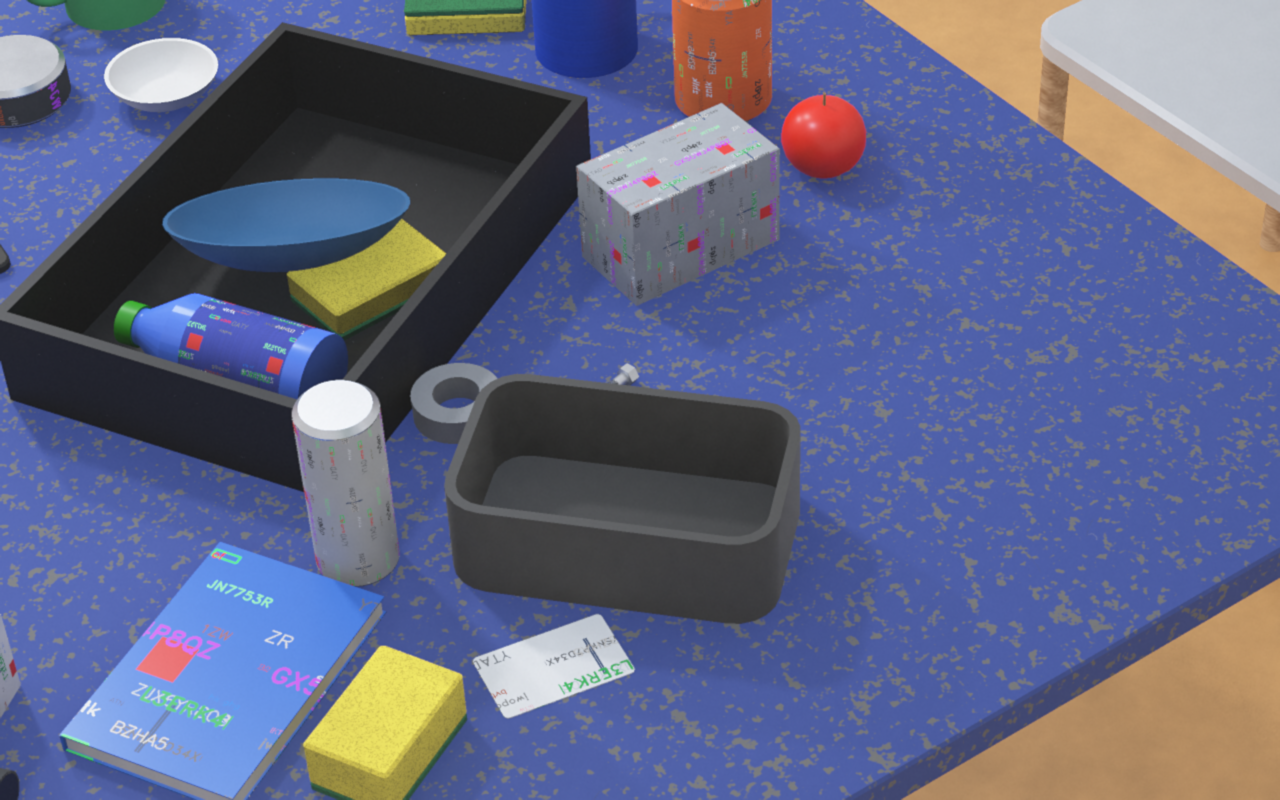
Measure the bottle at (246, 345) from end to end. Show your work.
True size ≈ 16.4 cm
Endpoints: (121, 308), (345, 375)
Apparent size = √((345 - 121)² + (375 - 308)²) = 234 px
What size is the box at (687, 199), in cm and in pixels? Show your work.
True size ≈ 15.5 cm
Endpoints: (581, 246), (779, 160)
Apparent size = √((779 - 581)² + (246 - 160)²) = 216 px
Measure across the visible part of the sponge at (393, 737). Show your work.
True size ≈ 6.6 cm
Endpoints: (340, 698), (432, 765)
Apparent size = √((432 - 340)² + (765 - 698)²) = 114 px
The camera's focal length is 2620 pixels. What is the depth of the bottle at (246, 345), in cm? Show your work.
Depth = focal length × true size / apparent size = 2620 × 16.4 / 234 = 183.6 cm
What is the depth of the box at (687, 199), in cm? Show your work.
Depth = focal length × true size / apparent size = 2620 × 15.5 / 216 = 188.0 cm
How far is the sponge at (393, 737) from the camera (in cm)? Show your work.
Depth = focal length × true size / apparent size = 2620 × 6.6 / 114 = 151.7 cm
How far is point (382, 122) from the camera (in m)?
2.008
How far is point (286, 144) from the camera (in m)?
2.003
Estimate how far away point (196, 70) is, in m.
2.071
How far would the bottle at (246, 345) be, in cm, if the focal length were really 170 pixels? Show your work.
Depth = focal length × true size / apparent size = 170 × 16.4 / 234 = 11.9 cm
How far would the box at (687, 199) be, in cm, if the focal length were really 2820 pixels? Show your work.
Depth = focal length × true size / apparent size = 2820 × 15.5 / 216 = 202.4 cm
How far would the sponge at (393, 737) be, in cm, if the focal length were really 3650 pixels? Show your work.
Depth = focal length × true size / apparent size = 3650 × 6.6 / 114 = 211.3 cm
